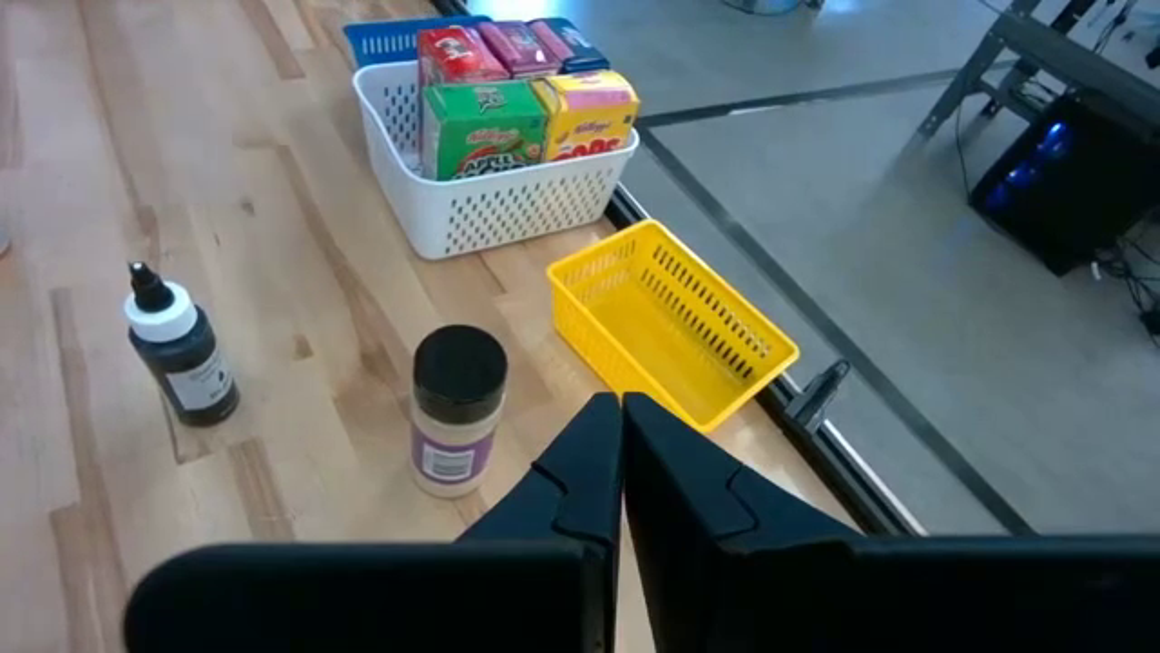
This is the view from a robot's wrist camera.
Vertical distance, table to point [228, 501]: 0.0 cm
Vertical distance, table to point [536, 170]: 8.5 cm
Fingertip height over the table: 25.2 cm
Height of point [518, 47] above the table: 12.6 cm
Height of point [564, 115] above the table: 12.0 cm
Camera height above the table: 34.4 cm
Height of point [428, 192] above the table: 7.8 cm
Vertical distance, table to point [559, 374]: 0.0 cm
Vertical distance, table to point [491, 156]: 9.4 cm
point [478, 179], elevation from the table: 8.7 cm
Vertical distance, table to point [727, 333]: 2.9 cm
